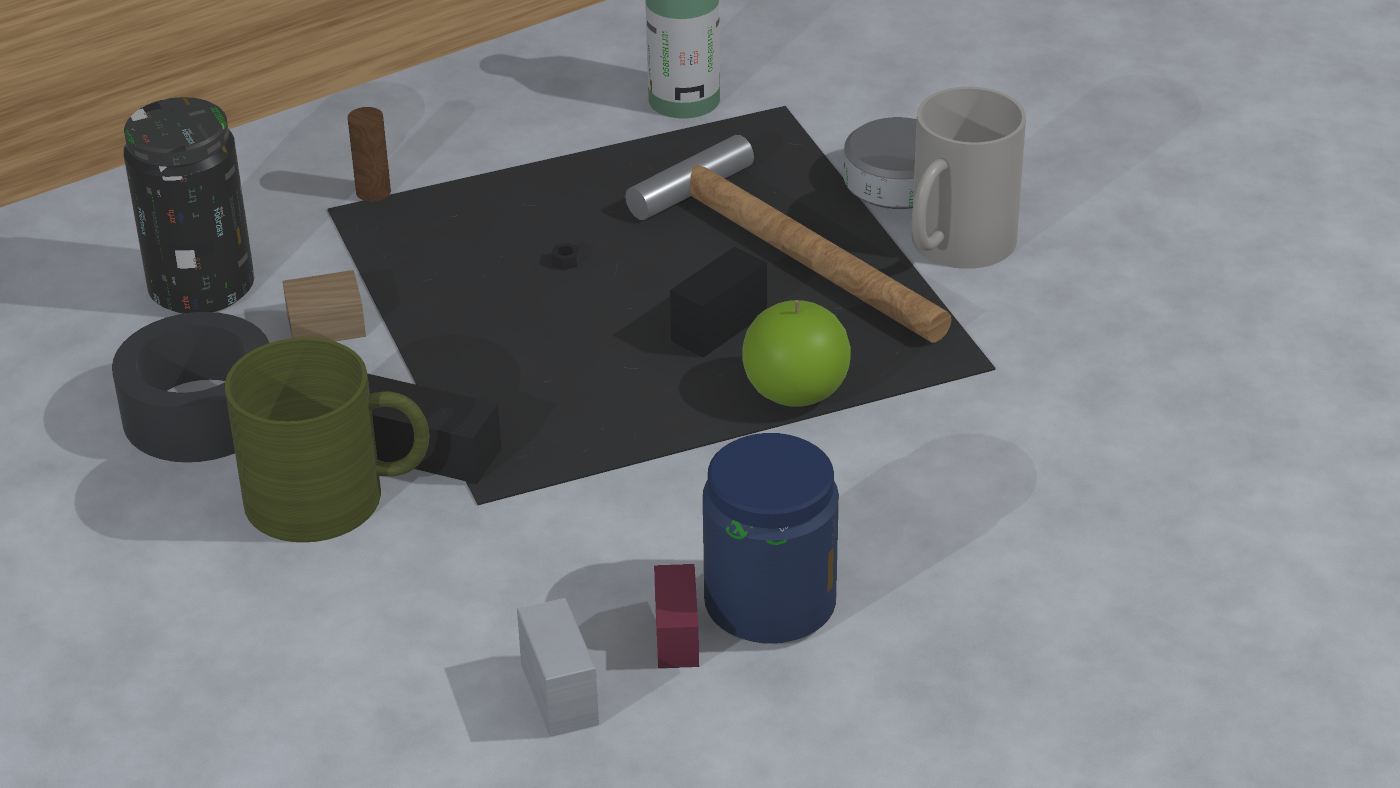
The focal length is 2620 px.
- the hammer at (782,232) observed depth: 1.96 m
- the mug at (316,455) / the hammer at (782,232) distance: 0.44 m
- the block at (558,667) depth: 1.56 m
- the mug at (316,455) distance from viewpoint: 1.68 m
